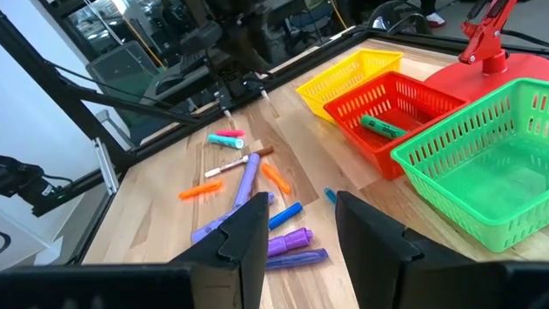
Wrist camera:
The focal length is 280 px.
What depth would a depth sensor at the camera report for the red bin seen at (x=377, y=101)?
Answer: 16.3 inches
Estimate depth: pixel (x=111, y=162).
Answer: 28.9 inches
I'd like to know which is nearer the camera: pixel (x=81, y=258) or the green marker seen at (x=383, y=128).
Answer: the green marker seen at (x=383, y=128)
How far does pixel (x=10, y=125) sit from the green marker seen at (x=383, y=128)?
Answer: 115.0 inches
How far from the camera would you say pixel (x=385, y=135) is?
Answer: 14.4 inches
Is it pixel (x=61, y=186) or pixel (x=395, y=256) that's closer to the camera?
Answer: pixel (x=395, y=256)
